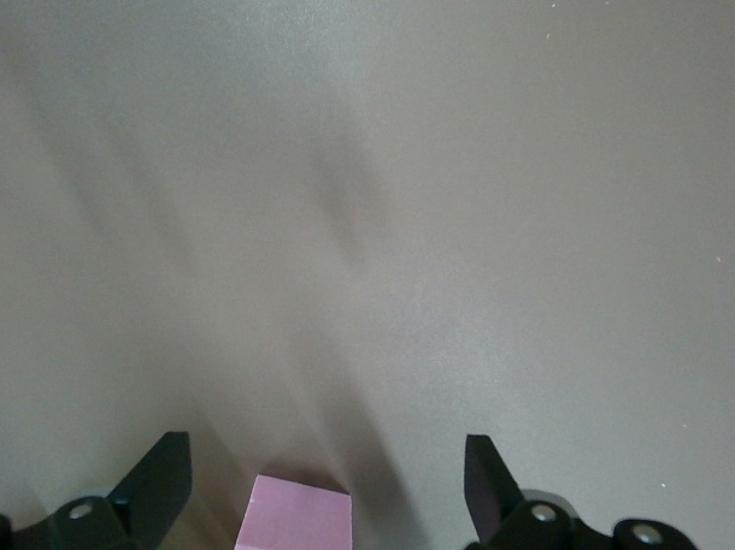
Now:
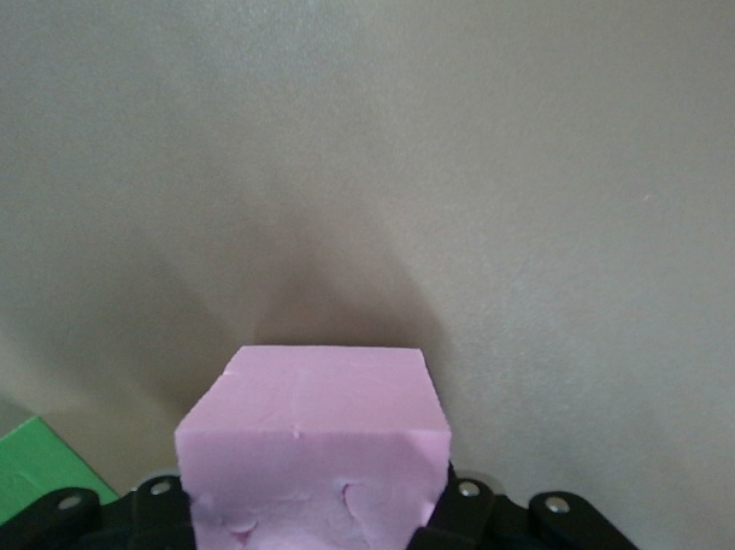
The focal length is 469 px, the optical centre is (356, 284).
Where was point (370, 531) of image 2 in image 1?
out of view
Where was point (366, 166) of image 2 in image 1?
[331, 400]
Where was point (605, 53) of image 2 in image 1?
[462, 367]
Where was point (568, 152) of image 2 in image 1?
[437, 410]
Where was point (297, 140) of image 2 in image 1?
[296, 382]
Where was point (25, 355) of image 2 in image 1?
[121, 464]
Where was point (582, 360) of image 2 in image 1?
[429, 510]
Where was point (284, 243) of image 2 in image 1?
[281, 431]
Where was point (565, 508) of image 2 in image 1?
on the gripper
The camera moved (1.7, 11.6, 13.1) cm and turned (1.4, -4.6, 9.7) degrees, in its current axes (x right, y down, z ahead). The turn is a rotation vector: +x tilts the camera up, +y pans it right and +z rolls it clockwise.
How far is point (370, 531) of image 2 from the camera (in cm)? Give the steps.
In image 1: out of view, so can't triangulate
Depth by eye ≈ 10.9 cm
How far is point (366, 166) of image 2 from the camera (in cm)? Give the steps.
In image 1: (331, 400)
Lens distortion: small
Without the rotation = (331, 400) rotated by (-1.4, 4.6, -9.7) degrees = (389, 412)
Disparity in y = 412 − 166 = 246 px
Pixels from centre = 412 − 284 = 128 px
Depth = (focal length × move down − pixels from centre × move ahead) / disparity = (469 × 11.6 − 128 × 13.1) / 246 = (5440.4 − 1676.8) / 246 = 3763.6 / 246 = 15.3 cm
